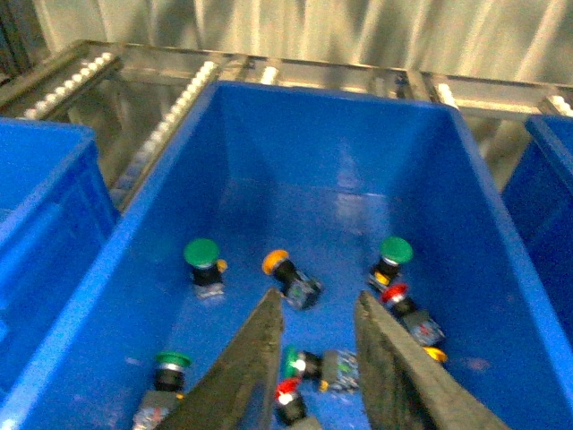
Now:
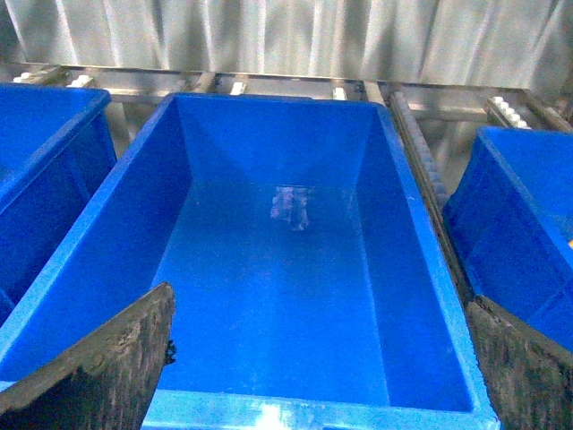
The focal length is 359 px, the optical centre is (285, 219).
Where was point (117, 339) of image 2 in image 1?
on the gripper
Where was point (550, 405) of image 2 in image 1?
on the gripper
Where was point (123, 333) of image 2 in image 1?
on the gripper
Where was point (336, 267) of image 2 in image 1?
hidden
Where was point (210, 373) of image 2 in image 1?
out of view
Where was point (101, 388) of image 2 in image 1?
on the gripper
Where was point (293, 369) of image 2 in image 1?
out of view
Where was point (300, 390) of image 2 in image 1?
out of view
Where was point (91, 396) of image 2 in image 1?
on the gripper
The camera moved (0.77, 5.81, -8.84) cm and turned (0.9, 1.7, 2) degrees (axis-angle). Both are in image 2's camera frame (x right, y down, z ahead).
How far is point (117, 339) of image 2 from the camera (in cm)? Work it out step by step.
Same point in image 1: it moves with the camera, so can't triangulate
Depth by eye ≈ 7.5 cm
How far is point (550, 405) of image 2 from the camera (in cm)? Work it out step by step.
Same point in image 1: it moves with the camera, so can't triangulate
Depth by eye ≈ 7.2 cm
